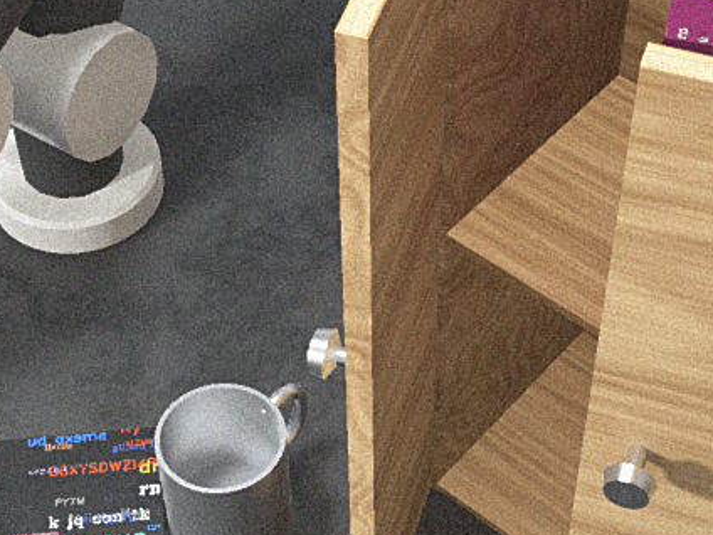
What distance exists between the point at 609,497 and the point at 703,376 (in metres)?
0.09

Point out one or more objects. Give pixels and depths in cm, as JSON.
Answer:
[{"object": "mug", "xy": [227, 455], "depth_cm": 116.1}]

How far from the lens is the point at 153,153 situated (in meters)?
1.31

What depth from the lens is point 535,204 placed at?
96.6 cm

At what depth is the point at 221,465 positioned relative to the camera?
1.17 metres

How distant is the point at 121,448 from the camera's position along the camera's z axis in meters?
1.17

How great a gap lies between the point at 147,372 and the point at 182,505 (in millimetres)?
170

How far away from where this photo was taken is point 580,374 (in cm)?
120.7

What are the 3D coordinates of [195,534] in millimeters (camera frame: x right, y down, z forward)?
(-103, 171, 1095)

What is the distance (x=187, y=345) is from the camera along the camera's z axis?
1237 mm

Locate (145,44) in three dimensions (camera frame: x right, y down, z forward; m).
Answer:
(-0.152, -0.161, 1.221)

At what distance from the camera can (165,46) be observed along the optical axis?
1.44 m

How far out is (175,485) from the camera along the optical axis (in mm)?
1061
